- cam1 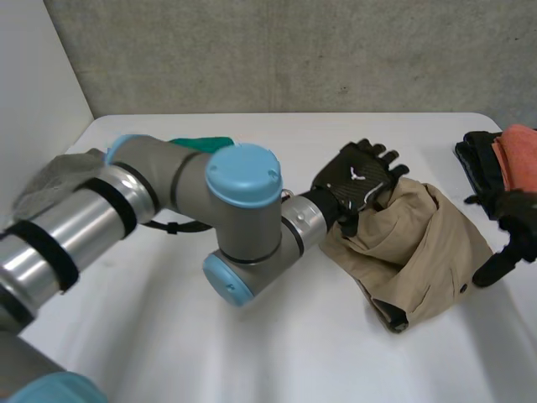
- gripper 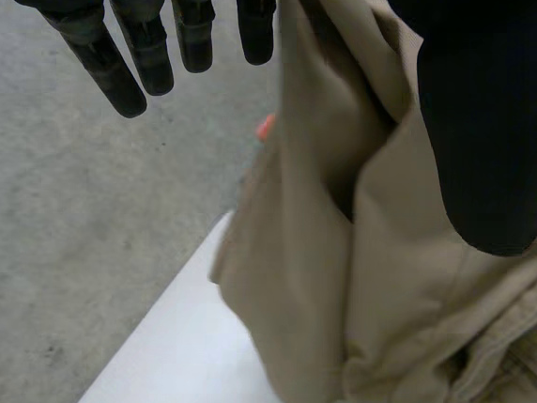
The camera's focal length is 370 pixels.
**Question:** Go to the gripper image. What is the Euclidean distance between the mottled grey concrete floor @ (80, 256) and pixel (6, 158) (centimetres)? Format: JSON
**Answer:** {"estimate_cm": 18.7}

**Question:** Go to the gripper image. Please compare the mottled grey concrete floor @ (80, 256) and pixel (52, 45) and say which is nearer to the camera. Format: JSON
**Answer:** {"estimate": "mottled grey concrete floor @ (80, 256)"}

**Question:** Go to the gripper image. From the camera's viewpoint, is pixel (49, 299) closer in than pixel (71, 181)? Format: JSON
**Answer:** {"estimate": true}

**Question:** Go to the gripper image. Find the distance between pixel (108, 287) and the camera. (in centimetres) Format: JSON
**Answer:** {"estimate_cm": 61.0}

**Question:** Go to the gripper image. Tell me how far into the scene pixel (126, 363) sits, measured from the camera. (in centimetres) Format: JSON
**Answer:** {"estimate_cm": 51.1}

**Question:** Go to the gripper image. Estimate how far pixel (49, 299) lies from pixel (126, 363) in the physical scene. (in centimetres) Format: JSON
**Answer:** {"estimate_cm": 15.3}

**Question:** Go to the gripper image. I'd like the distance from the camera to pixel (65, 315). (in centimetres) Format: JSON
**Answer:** {"estimate_cm": 54.9}

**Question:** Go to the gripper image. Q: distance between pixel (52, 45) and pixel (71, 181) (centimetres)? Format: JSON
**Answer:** {"estimate_cm": 27.8}

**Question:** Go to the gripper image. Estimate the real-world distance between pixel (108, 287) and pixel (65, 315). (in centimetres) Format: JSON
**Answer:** {"estimate_cm": 7.6}

